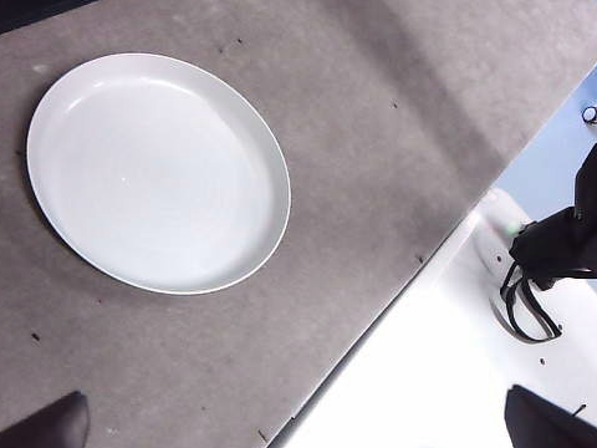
How wide does the plate measure? 18.9 centimetres
